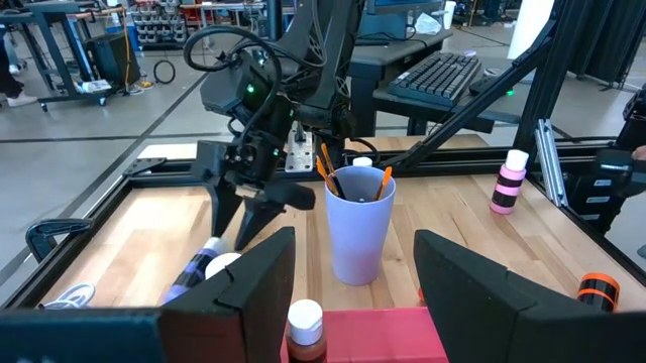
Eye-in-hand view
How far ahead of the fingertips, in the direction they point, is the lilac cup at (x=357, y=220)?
21.1 centimetres or so.
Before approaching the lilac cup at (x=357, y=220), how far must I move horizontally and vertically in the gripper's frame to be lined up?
Move 2.2 centimetres to the right and 9.6 centimetres down.
